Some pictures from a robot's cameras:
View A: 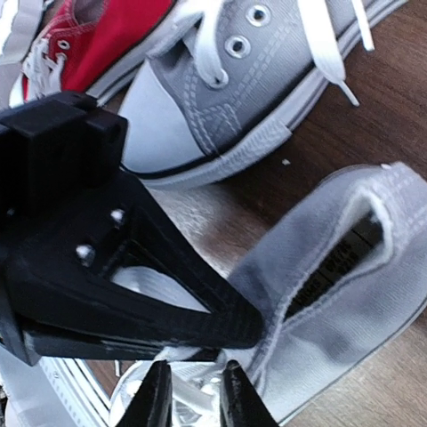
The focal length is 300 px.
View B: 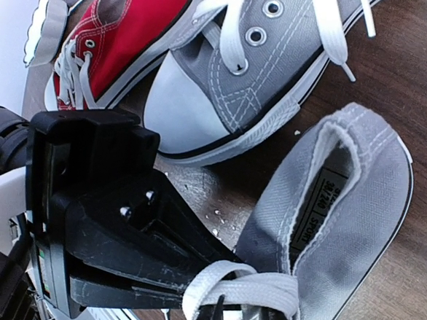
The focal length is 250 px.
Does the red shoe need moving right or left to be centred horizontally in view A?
right
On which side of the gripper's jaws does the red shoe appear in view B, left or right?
left
